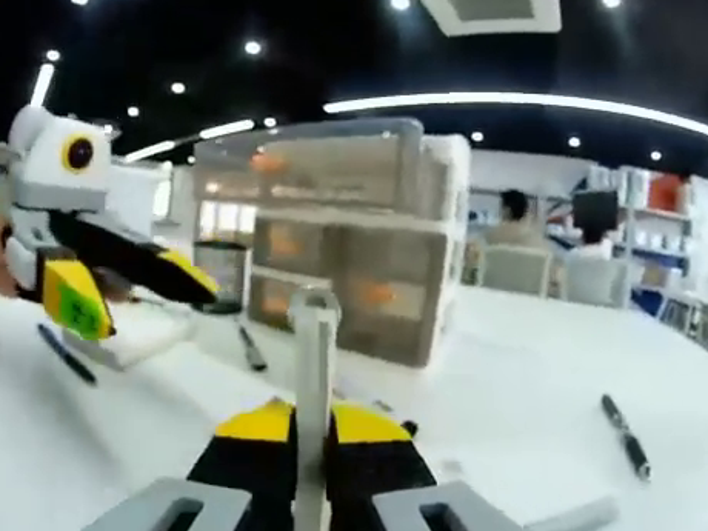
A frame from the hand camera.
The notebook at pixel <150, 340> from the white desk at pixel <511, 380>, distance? Somewhere around 37.1cm.
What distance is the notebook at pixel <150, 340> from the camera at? Around 27.5cm.
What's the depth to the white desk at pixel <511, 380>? 29.7cm.
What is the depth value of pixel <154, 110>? The camera is 383.0cm from pixel <154, 110>.
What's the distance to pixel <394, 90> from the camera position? Looks like 332.6cm.
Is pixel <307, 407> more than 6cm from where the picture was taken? Yes.
